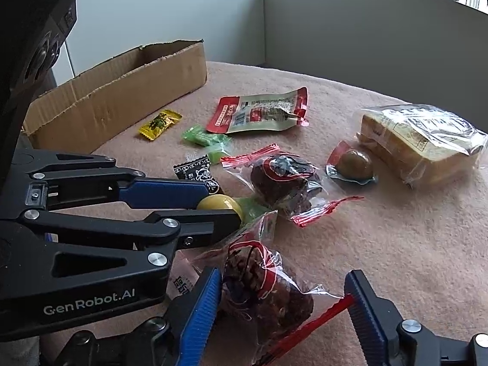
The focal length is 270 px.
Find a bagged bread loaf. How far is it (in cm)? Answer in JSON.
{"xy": [428, 144], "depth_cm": 17.0}
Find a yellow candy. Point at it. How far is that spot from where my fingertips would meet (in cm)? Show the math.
Where the fingertips would meet: pixel (282, 279), depth ~ 12.9 cm
Yellow candy: pixel (215, 201), depth ~ 15.5 cm
Ahead = object depth - fingertip depth = 15.5 - 12.9 = 2.6 cm
Right of the fingertips ~ -4.0 cm
Down from the fingertips ~ -3.9 cm
Straight-line distance = sqrt(ahead**2 + right**2 + down**2) = sqrt(2.6**2 + (-4.0)**2 + (-3.9)**2) = 6.2 cm
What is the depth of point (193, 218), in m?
0.122
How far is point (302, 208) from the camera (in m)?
0.146
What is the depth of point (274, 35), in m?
0.728
